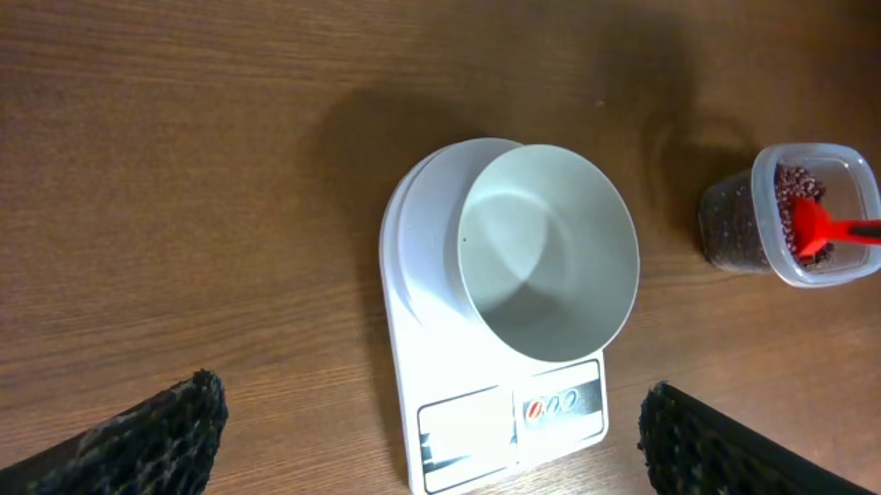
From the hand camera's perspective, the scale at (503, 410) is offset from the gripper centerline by 15 cm down.
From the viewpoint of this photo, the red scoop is 38 cm away.
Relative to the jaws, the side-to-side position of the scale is 4 cm to the right.
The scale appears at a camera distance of 29 cm.
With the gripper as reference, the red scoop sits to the right.
